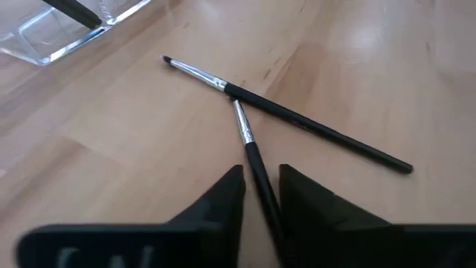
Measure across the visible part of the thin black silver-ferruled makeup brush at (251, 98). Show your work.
Real size ~ 14.0 cm
Endpoints: (164, 59), (412, 171)
Size in the image = sqrt((412 - 164)**2 + (171 - 59)**2) = 272 px
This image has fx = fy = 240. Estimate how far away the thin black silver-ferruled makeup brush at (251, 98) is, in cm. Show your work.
Depth = focal length * real size / size in the image = 240 * 14.0 / 272 = 12.4 cm
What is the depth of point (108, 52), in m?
0.149
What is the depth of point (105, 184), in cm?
10.2
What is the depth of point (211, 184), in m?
0.103
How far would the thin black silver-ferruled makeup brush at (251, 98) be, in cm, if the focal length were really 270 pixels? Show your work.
Depth = focal length * real size / size in the image = 270 * 14.0 / 272 = 13.9 cm
